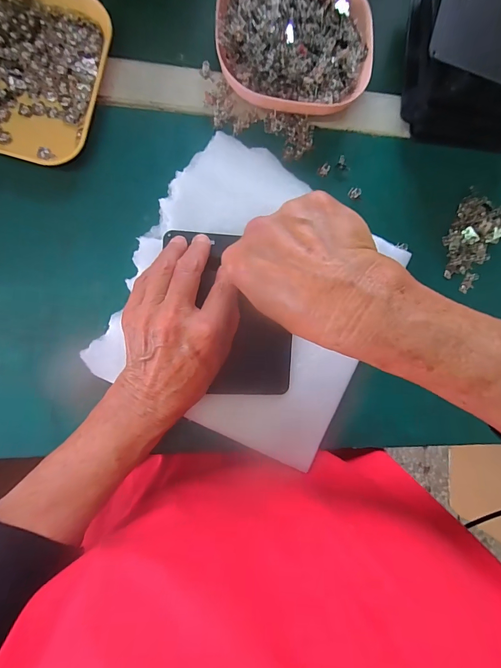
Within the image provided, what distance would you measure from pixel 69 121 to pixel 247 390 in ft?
0.891

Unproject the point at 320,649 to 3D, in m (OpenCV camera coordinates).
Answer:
(0.032, 0.144, 0.164)

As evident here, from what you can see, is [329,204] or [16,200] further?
[16,200]

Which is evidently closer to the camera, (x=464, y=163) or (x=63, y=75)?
(x=63, y=75)

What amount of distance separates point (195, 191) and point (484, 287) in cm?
29.6

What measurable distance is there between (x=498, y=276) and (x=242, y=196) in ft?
0.879

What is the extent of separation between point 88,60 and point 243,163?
0.151 metres

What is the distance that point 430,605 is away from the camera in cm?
17.4

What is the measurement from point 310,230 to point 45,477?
0.243 m

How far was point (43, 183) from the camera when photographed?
305 mm

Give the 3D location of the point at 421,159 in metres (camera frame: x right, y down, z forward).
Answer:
(0.171, -0.174, 0.356)

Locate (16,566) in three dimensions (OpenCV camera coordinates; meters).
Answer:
(-0.157, 0.156, 0.247)

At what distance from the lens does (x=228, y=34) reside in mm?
301

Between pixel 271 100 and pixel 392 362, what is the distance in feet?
0.850

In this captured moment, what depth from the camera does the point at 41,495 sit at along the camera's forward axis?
249mm

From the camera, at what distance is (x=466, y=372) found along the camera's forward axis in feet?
0.598

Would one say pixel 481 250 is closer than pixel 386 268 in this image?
No

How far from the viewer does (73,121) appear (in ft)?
0.996

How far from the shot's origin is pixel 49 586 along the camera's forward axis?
0.224m

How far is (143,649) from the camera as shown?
0.176 m

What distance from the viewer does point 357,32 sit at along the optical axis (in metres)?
0.323

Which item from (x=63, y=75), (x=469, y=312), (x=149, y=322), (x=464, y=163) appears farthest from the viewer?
(x=464, y=163)

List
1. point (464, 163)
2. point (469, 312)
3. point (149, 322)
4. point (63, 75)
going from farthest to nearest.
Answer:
point (464, 163), point (63, 75), point (149, 322), point (469, 312)
